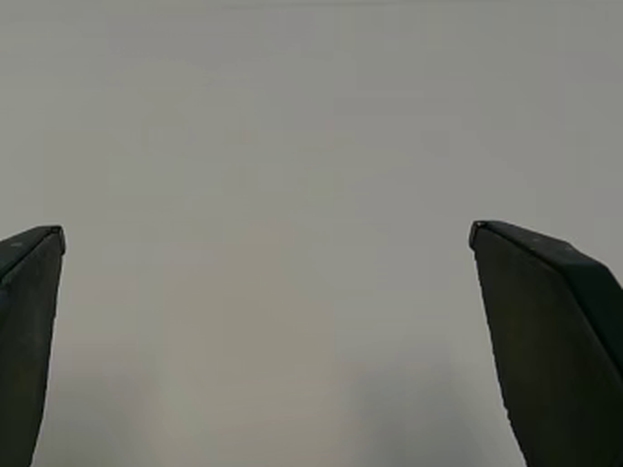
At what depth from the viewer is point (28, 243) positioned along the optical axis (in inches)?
4.02

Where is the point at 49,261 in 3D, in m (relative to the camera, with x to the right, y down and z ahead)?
(-0.041, 0.004, 0.107)

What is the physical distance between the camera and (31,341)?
0.097m

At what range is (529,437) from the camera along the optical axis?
104mm

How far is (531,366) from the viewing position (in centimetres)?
10.5

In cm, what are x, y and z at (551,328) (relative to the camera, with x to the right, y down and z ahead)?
(3.1, 1.3, 10.0)

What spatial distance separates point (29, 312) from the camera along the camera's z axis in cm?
9.7

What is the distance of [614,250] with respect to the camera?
22.3cm

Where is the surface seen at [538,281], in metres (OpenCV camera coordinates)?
(0.031, 0.007, 0.105)

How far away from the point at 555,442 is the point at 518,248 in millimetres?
28

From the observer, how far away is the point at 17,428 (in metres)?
0.088

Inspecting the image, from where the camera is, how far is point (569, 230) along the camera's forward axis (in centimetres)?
22.7

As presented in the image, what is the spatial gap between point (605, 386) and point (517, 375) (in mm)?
23

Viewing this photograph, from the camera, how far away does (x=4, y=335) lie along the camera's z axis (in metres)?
0.085

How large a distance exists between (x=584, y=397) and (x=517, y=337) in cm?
2.0
